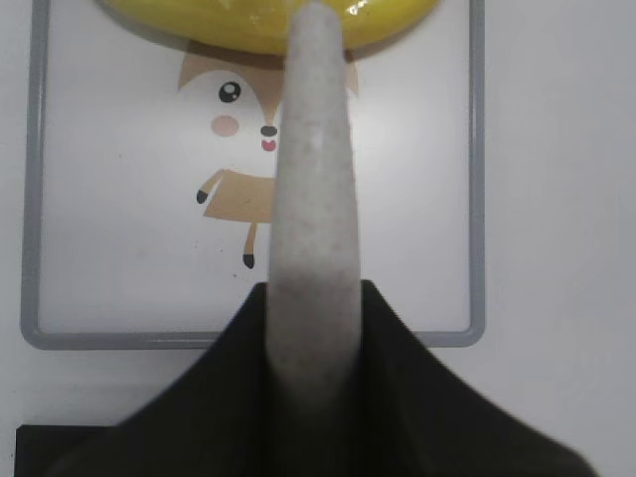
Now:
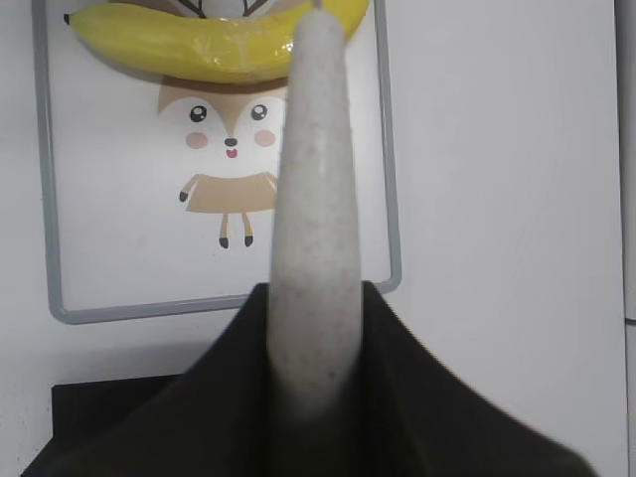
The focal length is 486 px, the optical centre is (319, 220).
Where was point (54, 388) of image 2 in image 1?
[20, 429]
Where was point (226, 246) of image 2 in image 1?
[250, 266]
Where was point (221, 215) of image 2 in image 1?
[248, 224]
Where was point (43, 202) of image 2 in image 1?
[27, 191]
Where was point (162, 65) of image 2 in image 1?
[186, 22]
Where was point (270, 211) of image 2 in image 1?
hidden
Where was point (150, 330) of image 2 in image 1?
[146, 366]
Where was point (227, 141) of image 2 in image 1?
[263, 129]
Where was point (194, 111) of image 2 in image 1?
[224, 89]
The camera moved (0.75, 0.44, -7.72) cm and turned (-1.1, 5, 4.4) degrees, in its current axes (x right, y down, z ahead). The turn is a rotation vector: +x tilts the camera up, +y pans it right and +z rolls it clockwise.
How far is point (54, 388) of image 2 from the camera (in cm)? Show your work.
In image 1: (20, 429)
Lens distortion: small
With the camera's turn undone = (20, 429) rotated by (1.1, -5, -4.4) degrees = (-21, 455)
Disparity in x = -21 - 54 = -75 px
Pixels from centre = -21 - 319 = -340 px
Depth = (focal length * move right - pixels from centre * move ahead) / disparity = (486 * 0.75 - (-340) * (-7.72)) / (-75) = (364.5 - 2624.8) / (-75) = -2260.3 / (-75) = 30.1 cm
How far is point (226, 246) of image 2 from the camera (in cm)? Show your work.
In image 1: (250, 266)
Lens distortion: small
With the camera's turn undone = (250, 266) rotated by (1.1, -5, -4.4) degrees = (210, 264)
Disparity in y = 264 - 246 = 18 px
Pixels from centre = 264 - 220 = 44 px
Depth = (focal length * move down - pixels from centre * move ahead) / disparity = (486 * 0.44 - 44 * (-7.72)) / 18 = (213.84 - (-339.68)) / 18 = 553.52 / 18 = 30.8 cm
